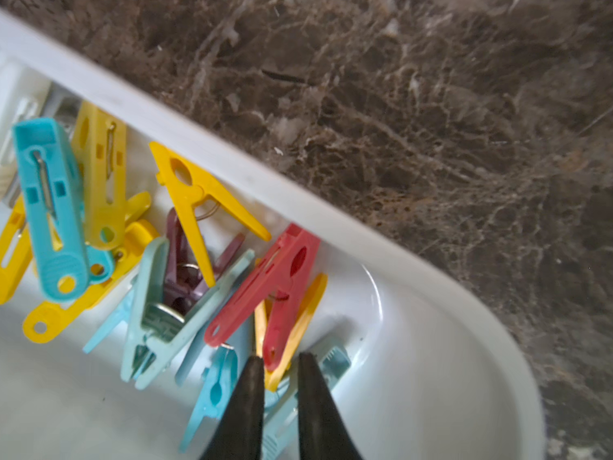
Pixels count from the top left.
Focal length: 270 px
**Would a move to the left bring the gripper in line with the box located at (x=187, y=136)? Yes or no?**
yes

